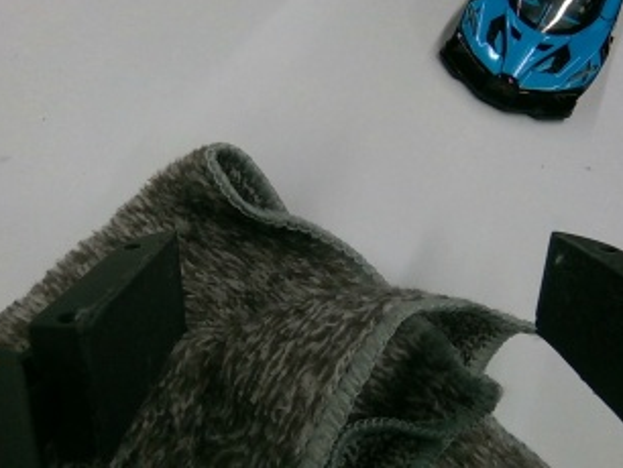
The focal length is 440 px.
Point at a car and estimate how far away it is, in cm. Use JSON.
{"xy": [526, 47], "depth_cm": 19.5}
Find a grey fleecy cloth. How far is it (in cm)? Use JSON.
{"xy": [326, 363], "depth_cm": 9.8}
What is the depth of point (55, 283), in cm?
11.7
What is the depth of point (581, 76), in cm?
19.3
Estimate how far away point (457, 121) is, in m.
0.20
